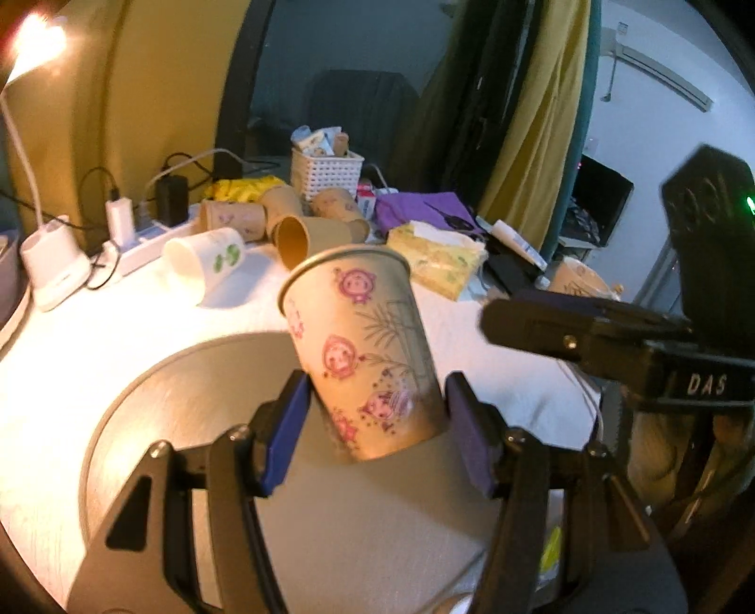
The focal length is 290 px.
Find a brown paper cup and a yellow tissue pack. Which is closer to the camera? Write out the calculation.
Brown paper cup: at (347, 303), depth ~ 11.3 cm
Yellow tissue pack: at (444, 267), depth ~ 37.2 cm
Compare the depths: 11.3 < 37.2
Closer: brown paper cup
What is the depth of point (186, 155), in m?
0.308
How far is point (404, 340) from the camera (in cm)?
11.5
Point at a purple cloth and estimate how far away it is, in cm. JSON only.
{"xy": [394, 209], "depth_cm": 49.6}
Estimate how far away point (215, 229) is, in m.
0.297
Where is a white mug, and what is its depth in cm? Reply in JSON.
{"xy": [200, 260], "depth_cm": 24.7}
